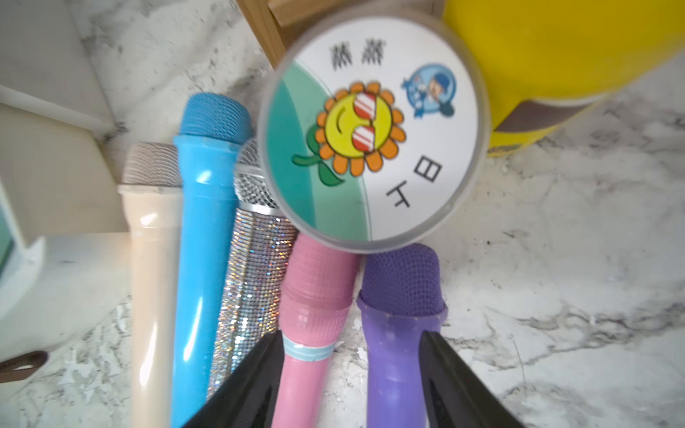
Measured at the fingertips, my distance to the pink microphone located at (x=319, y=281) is 4.2 centimeters.
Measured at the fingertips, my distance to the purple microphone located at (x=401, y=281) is 4.3 centimeters.
